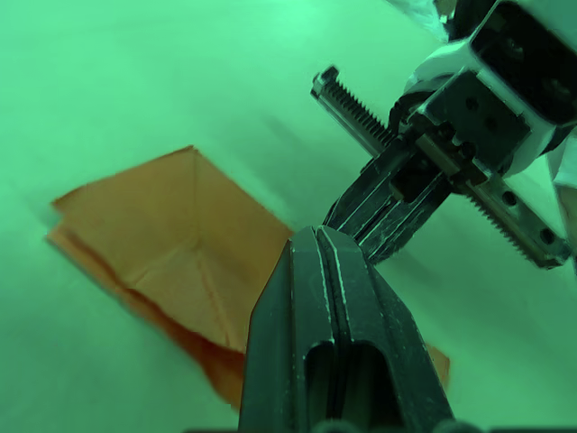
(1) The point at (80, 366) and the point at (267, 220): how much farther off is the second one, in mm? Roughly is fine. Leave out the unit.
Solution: 62
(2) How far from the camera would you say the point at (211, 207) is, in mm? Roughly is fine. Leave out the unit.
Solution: 156
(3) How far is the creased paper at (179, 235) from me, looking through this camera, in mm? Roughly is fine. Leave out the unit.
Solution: 137
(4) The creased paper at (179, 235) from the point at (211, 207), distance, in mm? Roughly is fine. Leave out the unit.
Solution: 23
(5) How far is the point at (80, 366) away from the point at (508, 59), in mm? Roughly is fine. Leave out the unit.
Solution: 182
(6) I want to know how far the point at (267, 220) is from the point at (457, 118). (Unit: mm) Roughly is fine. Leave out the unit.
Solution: 89
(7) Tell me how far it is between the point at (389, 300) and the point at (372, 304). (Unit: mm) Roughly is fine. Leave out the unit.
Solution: 5
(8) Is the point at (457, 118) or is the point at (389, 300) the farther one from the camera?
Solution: point at (457, 118)
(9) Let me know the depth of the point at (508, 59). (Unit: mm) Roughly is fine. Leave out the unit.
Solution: 133
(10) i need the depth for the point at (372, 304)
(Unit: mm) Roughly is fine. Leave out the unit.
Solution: 64
